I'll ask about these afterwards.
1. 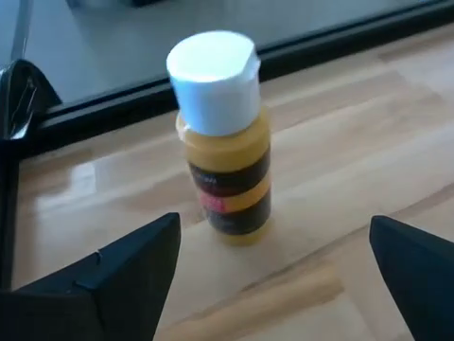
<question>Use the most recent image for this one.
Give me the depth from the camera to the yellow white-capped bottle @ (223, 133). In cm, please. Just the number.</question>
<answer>9.8</answer>
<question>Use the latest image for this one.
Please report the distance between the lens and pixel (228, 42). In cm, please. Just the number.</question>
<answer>9.3</answer>
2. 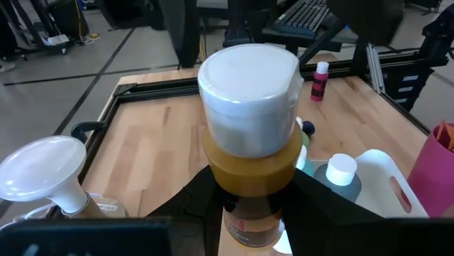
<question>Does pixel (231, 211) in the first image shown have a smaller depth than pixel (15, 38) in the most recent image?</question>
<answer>yes</answer>
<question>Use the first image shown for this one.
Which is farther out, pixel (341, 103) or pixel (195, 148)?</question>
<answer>pixel (341, 103)</answer>
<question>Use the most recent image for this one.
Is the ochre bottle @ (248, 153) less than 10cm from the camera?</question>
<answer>yes</answer>
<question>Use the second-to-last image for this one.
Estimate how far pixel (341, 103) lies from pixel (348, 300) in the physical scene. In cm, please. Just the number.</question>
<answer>13.5</answer>
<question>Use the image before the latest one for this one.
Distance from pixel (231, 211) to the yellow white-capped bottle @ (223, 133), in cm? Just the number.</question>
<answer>4.3</answer>
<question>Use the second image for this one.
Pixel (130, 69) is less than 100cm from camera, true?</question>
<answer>no</answer>
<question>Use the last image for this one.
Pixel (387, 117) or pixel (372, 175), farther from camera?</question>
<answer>pixel (387, 117)</answer>
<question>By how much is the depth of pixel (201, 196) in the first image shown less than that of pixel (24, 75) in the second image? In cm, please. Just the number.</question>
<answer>274.6</answer>
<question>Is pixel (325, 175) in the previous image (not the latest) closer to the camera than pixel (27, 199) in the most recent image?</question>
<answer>yes</answer>
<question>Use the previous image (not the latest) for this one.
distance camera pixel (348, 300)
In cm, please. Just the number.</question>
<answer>13.4</answer>
